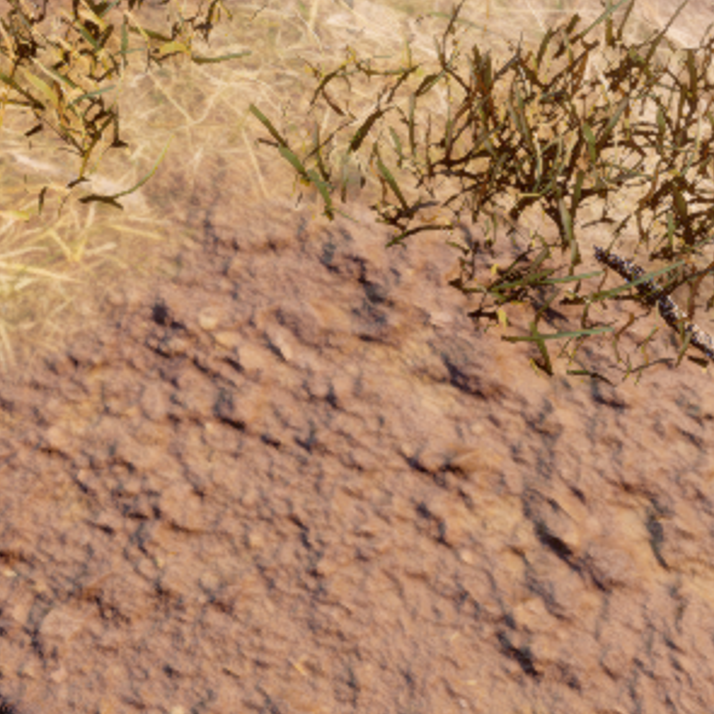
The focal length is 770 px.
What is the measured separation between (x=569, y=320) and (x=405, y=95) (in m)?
1.50

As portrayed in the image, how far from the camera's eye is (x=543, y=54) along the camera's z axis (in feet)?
13.3

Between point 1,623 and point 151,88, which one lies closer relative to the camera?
point 1,623

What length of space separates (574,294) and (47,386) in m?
2.11

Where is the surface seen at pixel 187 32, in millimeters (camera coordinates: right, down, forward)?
(-835, -1529, 3891)

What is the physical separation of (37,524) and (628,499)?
208 centimetres

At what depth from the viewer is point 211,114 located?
12.5 ft

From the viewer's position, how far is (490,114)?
4.09 m

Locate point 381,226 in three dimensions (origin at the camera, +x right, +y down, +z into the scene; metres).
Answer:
(0.09, -0.56, 3.56)

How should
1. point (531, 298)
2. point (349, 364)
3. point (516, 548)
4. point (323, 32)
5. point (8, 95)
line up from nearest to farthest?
1. point (516, 548)
2. point (349, 364)
3. point (531, 298)
4. point (8, 95)
5. point (323, 32)

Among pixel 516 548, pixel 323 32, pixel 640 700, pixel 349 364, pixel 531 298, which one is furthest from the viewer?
pixel 323 32

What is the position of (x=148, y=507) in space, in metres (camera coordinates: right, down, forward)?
(-0.70, 0.51, 2.48)

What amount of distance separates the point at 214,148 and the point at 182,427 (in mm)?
1529

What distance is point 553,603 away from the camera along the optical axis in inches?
100

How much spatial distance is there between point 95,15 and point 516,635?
10.6 feet

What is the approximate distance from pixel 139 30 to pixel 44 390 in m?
1.98

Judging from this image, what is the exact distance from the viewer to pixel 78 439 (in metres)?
2.60

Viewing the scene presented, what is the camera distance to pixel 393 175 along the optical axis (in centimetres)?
378

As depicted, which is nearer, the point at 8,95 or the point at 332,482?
the point at 332,482

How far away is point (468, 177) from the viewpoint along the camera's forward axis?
371 centimetres

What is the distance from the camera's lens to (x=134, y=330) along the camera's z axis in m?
2.95

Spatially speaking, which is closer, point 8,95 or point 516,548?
point 516,548

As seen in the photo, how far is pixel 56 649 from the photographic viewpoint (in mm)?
2118
